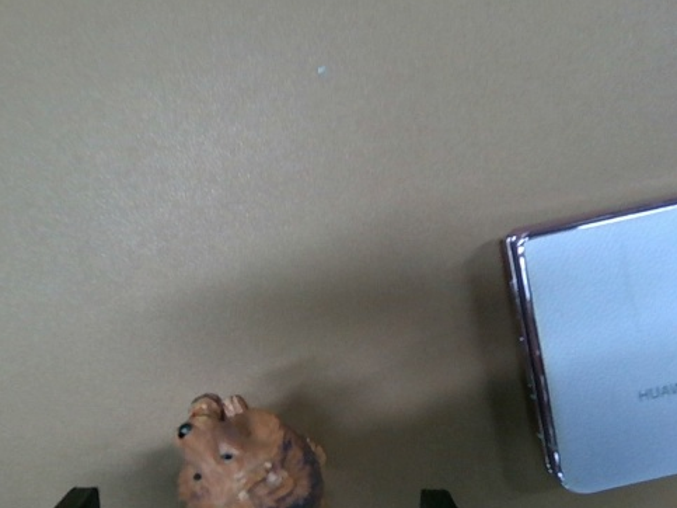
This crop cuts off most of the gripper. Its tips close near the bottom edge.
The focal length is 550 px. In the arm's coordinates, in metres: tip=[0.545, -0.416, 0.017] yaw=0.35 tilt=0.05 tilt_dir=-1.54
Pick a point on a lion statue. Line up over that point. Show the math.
Lion statue: at (252, 493)
Spot straight below the gripper: (261, 502)
Gap right in the image ≈ 0.002 m
Gap up in the image ≈ 0.022 m
Image right, in the arm's axes = (cos(yaw), sin(yaw)) = (cos(0.35), sin(0.35)) = (0.939, 0.343)
Image up, in the arm's axes = (-sin(yaw), cos(yaw)) = (-0.343, 0.939)
Move = gap right × image right + gap up × image up = 0.002 × (0.939, 0.343) + 0.022 × (-0.343, 0.939) = (-0.006, 0.021) m
New position = tip + move = (0.545, -0.416) + (-0.006, 0.021) = (0.539, -0.395) m
Distance to move = √((-0.006)² + 0.021²) = 0.022 m
Lined up already (within 0.02 m)? 0.022 ≥ 0.02, so no
